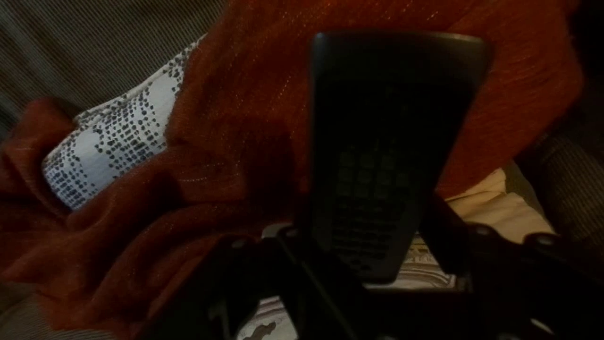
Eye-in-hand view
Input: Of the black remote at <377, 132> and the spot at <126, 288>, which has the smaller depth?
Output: The black remote at <377, 132>.
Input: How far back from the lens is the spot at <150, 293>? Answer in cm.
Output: 38.3 cm.
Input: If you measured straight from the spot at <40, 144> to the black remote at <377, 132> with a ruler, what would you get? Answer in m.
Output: 0.496 m.
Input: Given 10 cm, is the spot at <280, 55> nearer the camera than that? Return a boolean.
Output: False
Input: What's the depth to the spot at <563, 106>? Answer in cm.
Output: 34.2 cm.
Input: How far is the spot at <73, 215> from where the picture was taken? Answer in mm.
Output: 411 mm.
